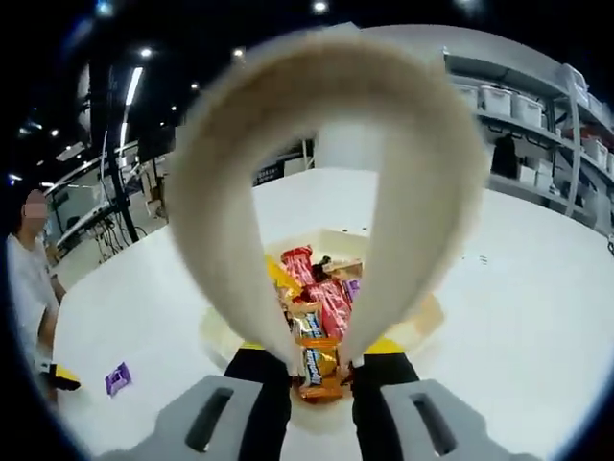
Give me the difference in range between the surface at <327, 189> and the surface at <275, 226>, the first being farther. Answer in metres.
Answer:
About 0.217 m.
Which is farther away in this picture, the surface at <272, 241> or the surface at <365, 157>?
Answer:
The surface at <365, 157>.
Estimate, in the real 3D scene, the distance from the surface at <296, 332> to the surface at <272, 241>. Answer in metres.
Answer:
About 0.225 m.
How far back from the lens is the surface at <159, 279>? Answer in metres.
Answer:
About 0.253 m.
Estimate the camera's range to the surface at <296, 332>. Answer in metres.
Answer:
About 0.128 m.
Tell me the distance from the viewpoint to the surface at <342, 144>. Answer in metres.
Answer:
About 2.291 m.
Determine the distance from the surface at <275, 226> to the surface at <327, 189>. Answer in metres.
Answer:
About 0.276 m.
